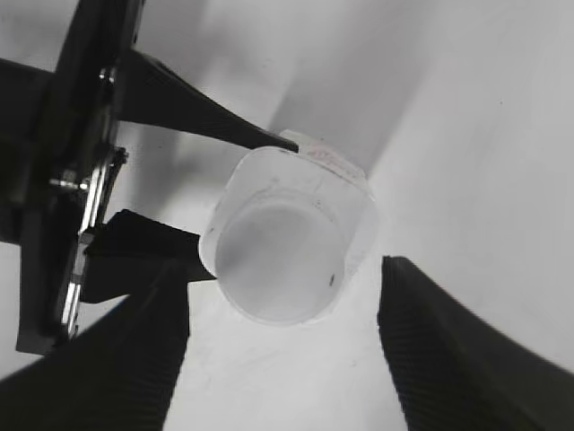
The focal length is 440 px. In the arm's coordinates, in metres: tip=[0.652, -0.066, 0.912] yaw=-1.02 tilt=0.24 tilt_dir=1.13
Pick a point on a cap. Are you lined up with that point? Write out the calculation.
Cap: pixel (277, 259)
Going straight down, the gripper lands at: (288, 276)
Error right in the picture ≈ -0.004 m
Error up in the picture ≈ 0.006 m
Picture right, in the arm's axes = (cos(yaw), sin(yaw)) = (cos(-1.02), sin(-1.02)) = (0.523, -0.852)
Picture up, in the arm's axes = (-sin(yaw), cos(yaw)) = (0.852, 0.523)
Move = error right × picture right + error up × picture up = -0.004 × (0.523, -0.852) + 0.006 × (0.852, 0.523) = (0.003, 0.007) m
Goal = tip + move = (0.652, -0.066) + (0.003, 0.007) = (0.655, -0.059) m
Distance to move = √(0.003² + 0.007²) = 0.008 m
Lined up (within 0.02 m)? 0.008 < 0.02, so yes
